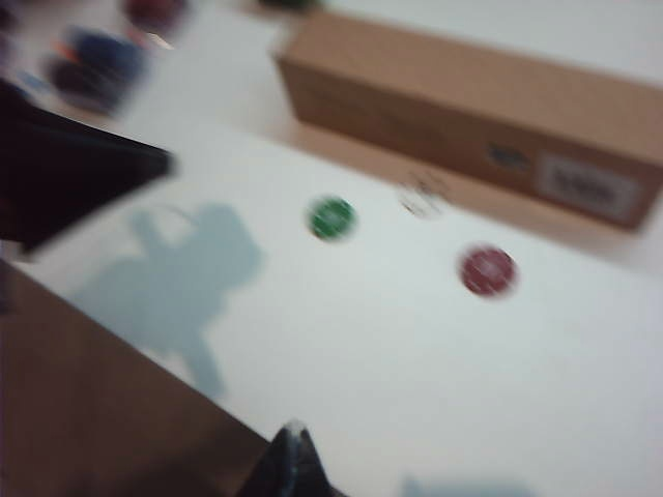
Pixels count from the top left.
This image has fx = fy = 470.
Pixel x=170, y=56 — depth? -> Looking through the camera, pixel x=170, y=56 is about 51.8 centimeters away.
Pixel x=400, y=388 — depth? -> Looking through the camera, pixel x=400, y=388 is about 31.0 centimeters away.
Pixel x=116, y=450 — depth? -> Looking through the camera, pixel x=116, y=450 is about 104.8 centimeters away.
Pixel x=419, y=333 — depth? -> Looking through the camera, pixel x=419, y=333 is about 32.6 centimeters away.
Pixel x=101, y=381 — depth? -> Looking through the camera, pixel x=101, y=381 is about 114.0 centimeters away.
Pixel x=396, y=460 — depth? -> Looking through the camera, pixel x=396, y=460 is about 29.0 centimeters away.
